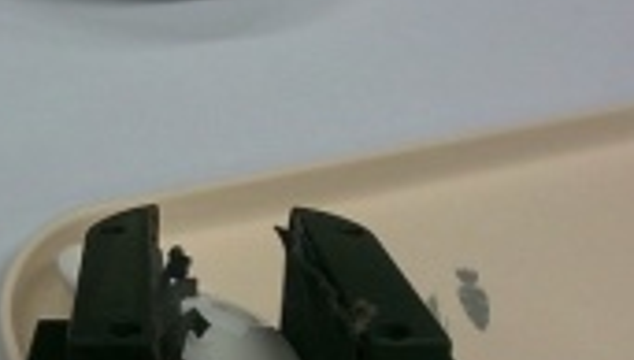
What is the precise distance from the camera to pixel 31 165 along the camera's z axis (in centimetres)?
22.4

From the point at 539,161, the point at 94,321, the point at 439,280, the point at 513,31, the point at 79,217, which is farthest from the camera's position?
the point at 513,31

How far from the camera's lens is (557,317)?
0.233 m

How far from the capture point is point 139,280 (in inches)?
3.42

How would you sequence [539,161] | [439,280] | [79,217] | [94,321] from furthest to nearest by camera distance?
[539,161]
[439,280]
[79,217]
[94,321]

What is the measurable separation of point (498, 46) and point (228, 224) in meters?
0.152

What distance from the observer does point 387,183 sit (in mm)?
247

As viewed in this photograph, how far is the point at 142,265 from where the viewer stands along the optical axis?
0.296 ft

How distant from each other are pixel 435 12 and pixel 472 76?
3.8 centimetres

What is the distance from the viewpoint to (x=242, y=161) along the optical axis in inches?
9.76

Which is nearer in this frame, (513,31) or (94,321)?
(94,321)

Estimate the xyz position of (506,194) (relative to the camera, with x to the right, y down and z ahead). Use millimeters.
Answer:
(55, 5, 262)

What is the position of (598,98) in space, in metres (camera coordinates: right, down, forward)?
(0.098, -0.028, 0.319)

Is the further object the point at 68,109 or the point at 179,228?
the point at 68,109

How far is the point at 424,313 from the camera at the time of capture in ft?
0.281

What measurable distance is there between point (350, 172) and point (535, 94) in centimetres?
10.1

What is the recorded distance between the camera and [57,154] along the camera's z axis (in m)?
0.230

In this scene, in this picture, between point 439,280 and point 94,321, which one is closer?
point 94,321

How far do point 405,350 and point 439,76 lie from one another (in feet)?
0.762

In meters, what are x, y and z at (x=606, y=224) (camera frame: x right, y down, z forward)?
(0.085, 0.014, 0.265)

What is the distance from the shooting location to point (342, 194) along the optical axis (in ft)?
0.786

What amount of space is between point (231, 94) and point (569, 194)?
11.0 centimetres

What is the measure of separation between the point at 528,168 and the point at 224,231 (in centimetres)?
10.6
